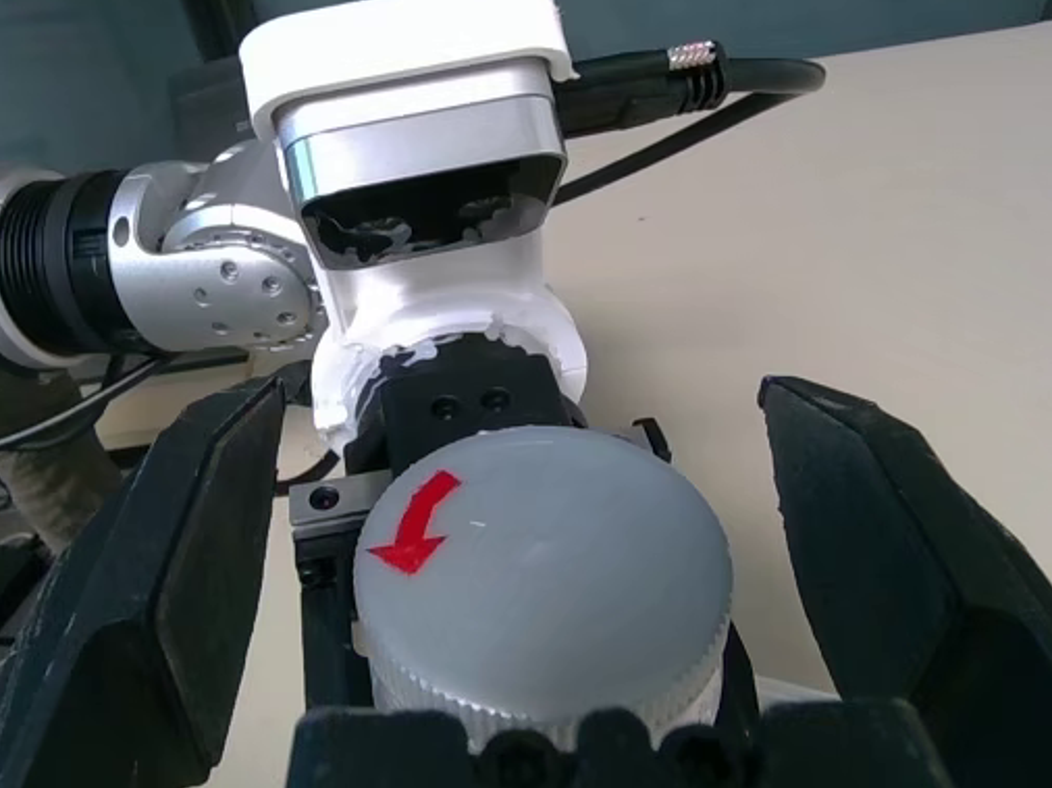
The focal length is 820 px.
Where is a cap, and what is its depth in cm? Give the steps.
Position in the image: (543, 568)
Edges: (354, 589), (730, 589)
Apparent size = 730 - 354 = 376 px
Physical size ~ 4.6 cm
Distance from the camera = focal length * physical size / apparent size = 820 * 4.6 / 376 = 10.0 cm
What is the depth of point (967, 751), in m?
0.078
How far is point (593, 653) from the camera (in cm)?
9.2
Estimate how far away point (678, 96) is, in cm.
15.6
